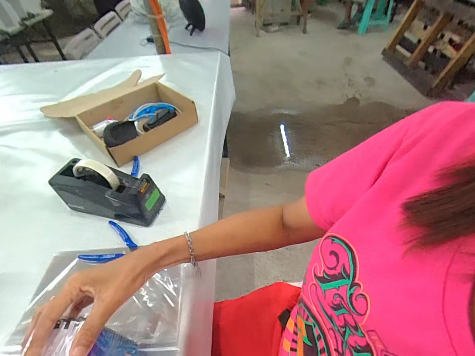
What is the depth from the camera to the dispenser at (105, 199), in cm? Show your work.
Opposite edges: (48, 180), (163, 206)
Real size parallel to the image plane ≈ 24.1 cm
Apparent size = √((163 - 48)² + (206 - 180)²) = 118 px
Focal length ≈ 250 px
Depth = focal length · real size / apparent size = 250 · 24.1 / 118 = 51.1 cm
